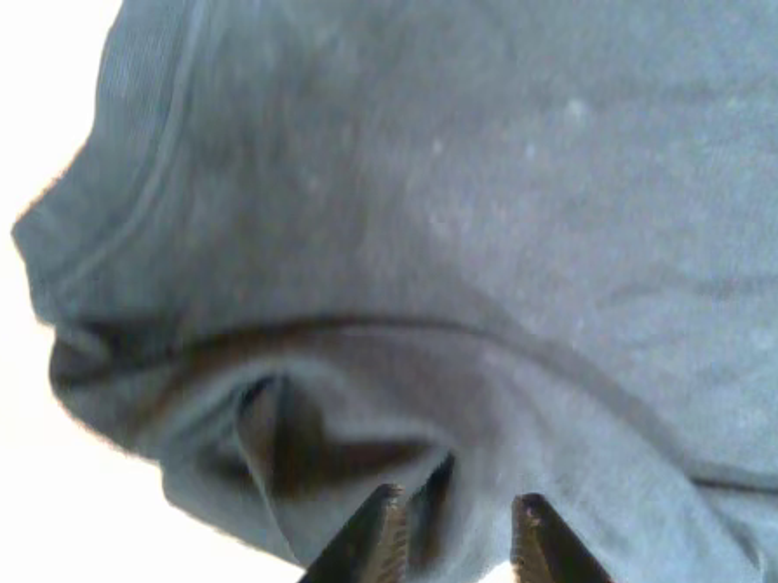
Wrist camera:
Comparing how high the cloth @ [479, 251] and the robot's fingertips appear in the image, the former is higher.
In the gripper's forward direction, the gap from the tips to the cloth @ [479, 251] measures 10.6 centimeters.
